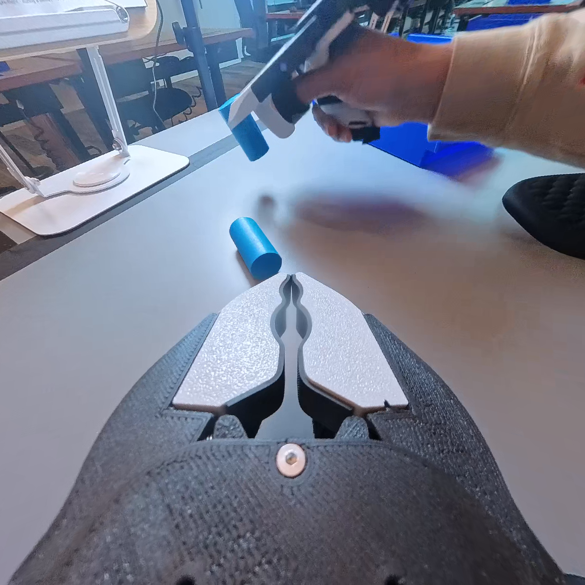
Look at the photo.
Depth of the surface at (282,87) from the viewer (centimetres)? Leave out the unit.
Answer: 21.8
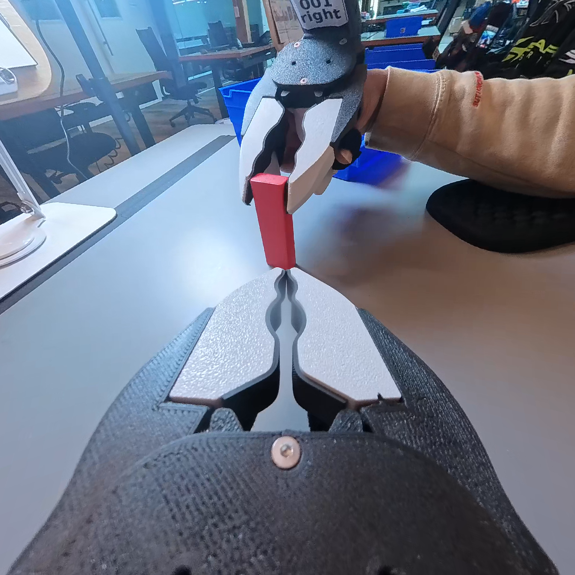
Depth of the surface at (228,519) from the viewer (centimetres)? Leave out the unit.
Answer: 4.1
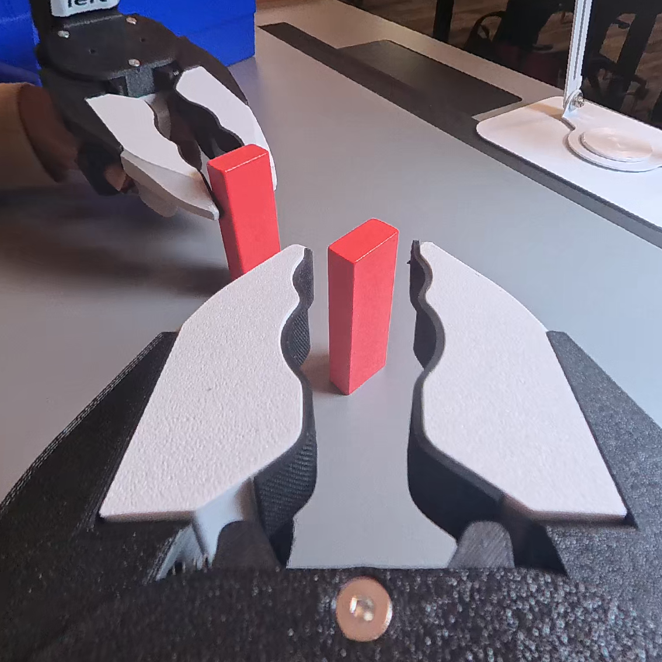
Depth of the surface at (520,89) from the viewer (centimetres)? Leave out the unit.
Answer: 51.6
